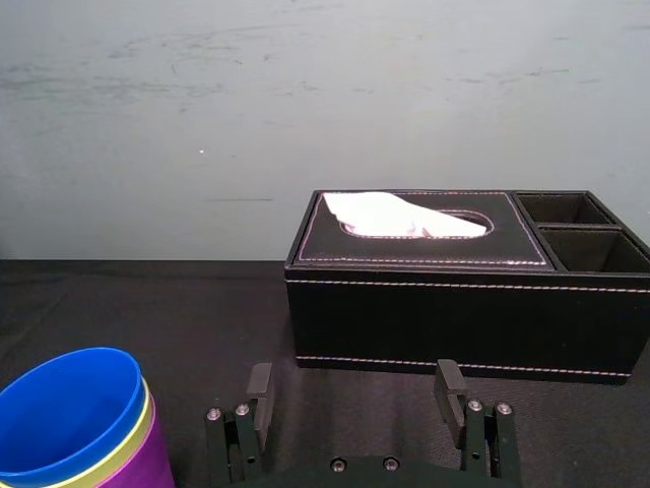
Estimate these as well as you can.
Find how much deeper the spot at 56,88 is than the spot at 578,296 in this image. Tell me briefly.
Roughly 38.9 cm.
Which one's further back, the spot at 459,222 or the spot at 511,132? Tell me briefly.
Farther: the spot at 511,132
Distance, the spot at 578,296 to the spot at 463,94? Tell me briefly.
~40.7 cm
